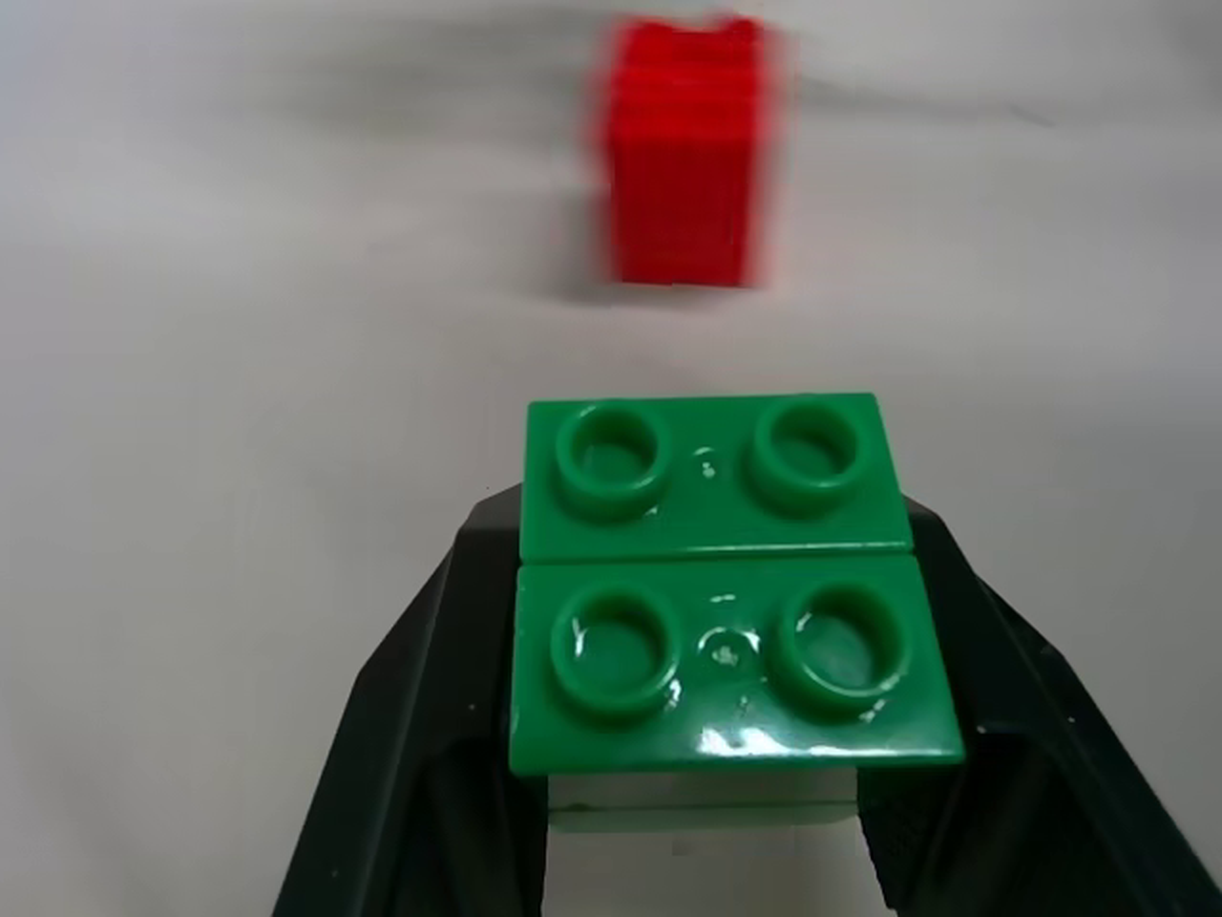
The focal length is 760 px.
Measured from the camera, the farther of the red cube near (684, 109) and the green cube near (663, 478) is the red cube.
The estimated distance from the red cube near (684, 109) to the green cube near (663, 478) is 8 cm.
